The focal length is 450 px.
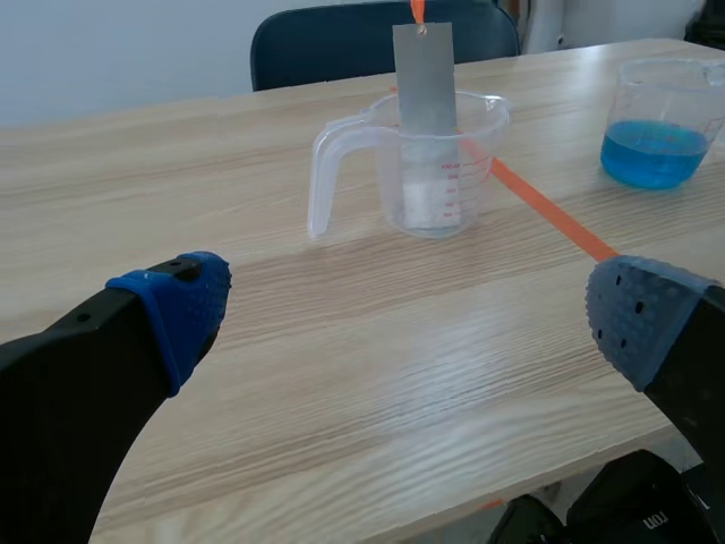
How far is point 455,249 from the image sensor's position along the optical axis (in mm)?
325

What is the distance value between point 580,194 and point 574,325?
165mm

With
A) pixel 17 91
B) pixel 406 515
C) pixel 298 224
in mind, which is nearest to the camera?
pixel 406 515

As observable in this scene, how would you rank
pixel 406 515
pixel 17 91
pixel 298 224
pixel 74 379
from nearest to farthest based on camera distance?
pixel 74 379
pixel 406 515
pixel 298 224
pixel 17 91

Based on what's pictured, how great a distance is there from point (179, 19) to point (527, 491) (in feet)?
5.005

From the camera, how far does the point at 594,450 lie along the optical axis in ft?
0.665

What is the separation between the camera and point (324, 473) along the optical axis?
0.655 feet

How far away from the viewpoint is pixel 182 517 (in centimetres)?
18.7

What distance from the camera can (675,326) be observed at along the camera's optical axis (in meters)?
0.082

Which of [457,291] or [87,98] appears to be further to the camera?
[87,98]

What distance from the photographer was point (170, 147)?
19.23 inches

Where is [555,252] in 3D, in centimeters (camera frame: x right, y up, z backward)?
(13.6, 2.0, -31.9)

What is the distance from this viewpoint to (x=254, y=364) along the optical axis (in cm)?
25.0

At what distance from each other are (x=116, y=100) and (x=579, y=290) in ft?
4.971

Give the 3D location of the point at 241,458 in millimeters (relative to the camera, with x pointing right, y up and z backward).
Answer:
(-58, -83, -206)

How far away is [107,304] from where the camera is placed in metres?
0.080

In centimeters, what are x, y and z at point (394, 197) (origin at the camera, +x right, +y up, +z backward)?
(2.0, 5.8, -31.2)

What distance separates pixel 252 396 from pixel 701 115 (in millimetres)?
369

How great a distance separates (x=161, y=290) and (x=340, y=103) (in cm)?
53.9

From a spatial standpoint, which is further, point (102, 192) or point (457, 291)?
point (102, 192)

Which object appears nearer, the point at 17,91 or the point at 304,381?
the point at 304,381

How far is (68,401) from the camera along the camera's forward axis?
0.219 feet

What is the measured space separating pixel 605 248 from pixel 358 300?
0.601 ft
